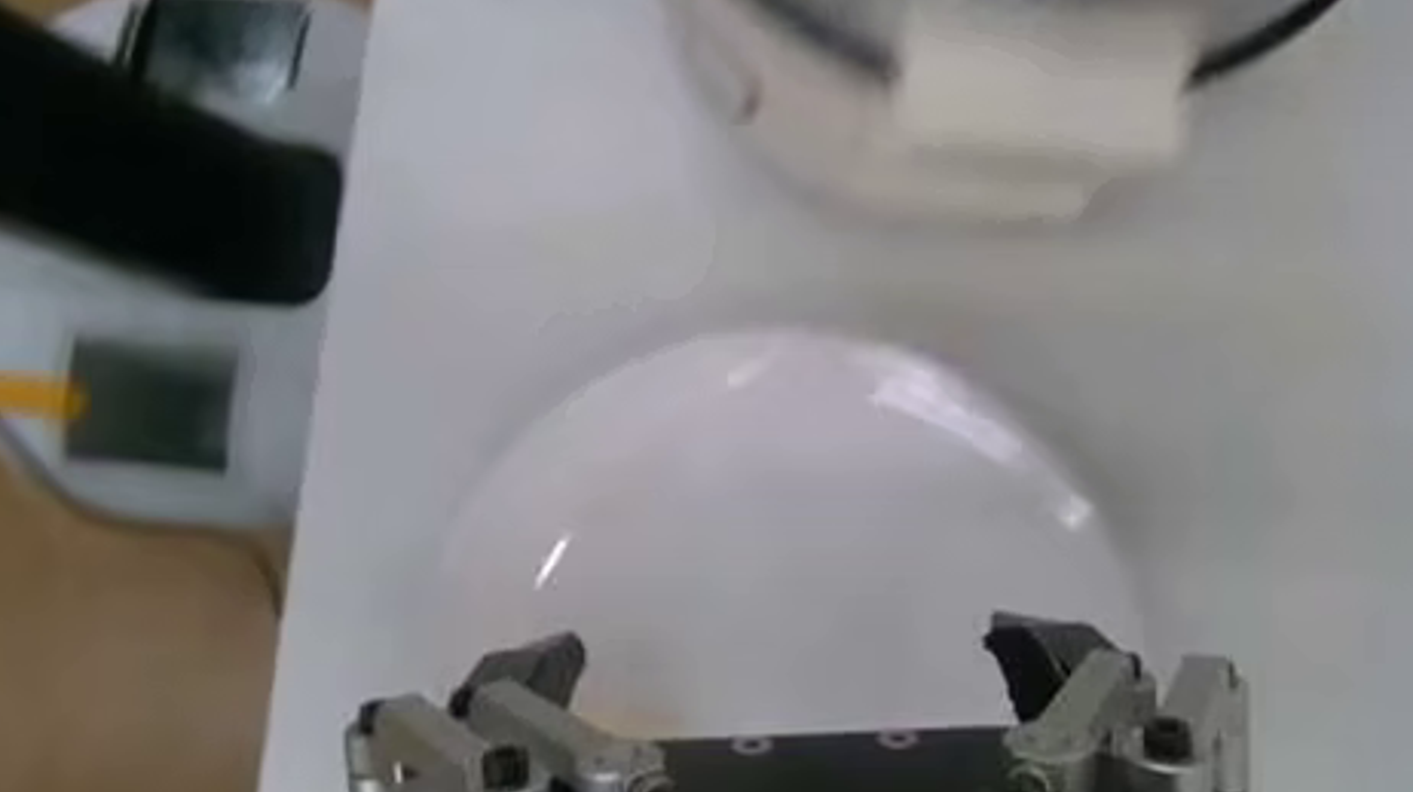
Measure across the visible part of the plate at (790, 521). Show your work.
True size ~ 28.5 cm
Edges: (454, 532), (1102, 532)
Size in the image = 1102 - 454 = 648 px
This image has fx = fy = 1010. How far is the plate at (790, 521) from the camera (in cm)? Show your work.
Depth = focal length * true size / size in the image = 1010 * 28.5 / 648 = 44.4 cm
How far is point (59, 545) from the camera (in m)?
1.153
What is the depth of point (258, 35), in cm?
106.7
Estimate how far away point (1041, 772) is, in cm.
14.8
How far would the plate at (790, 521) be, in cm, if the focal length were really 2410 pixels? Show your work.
Depth = focal length * true size / size in the image = 2410 * 28.5 / 648 = 106.0 cm
